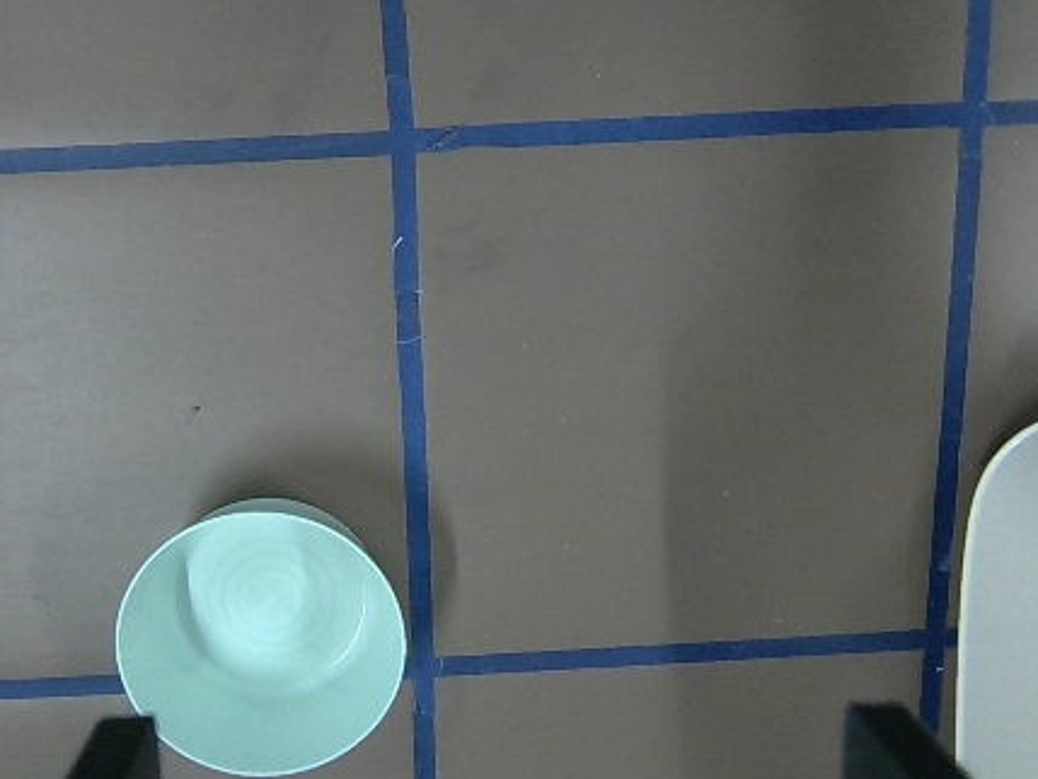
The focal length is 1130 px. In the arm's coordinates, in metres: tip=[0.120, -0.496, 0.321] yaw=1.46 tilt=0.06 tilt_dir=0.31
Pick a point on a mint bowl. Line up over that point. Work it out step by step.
Mint bowl: pixel (262, 637)
Where the gripper would land: (423, 342)
Error right in the picture ≈ -0.075 m
Error up in the picture ≈ -0.135 m
Picture right, in the arm's axes = (cos(yaw), sin(yaw)) = (cos(1.46), sin(1.46)) = (0.111, 0.994)
Picture up, in the arm's axes = (-sin(yaw), cos(yaw)) = (-0.994, 0.111)
Move = error right × picture right + error up × picture up = -0.075 × (0.111, 0.994) + (-0.135) × (-0.994, 0.111) = (0.126, -0.090) m
Target = tip + move = (0.120, -0.496) + (0.126, -0.090) = (0.246, -0.586) m
Distance to move = √(0.126² + (-0.090)²) = 0.155 m
Lined up already (within 0.02 m)? 0.155 ≥ 0.02, so no
